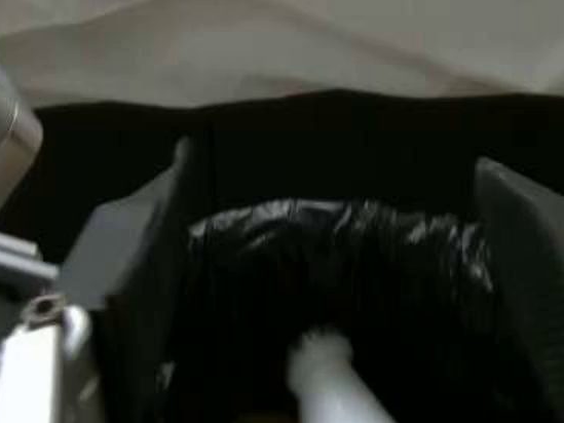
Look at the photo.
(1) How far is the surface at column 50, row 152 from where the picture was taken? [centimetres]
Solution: 46.1 centimetres
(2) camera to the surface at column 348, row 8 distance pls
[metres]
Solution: 0.393 metres
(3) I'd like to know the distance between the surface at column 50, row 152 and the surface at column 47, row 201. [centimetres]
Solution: 3.7 centimetres
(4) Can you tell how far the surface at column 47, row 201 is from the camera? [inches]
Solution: 18.7 inches
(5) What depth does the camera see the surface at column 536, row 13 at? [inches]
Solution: 16.0 inches
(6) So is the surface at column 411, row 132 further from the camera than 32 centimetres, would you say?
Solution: yep
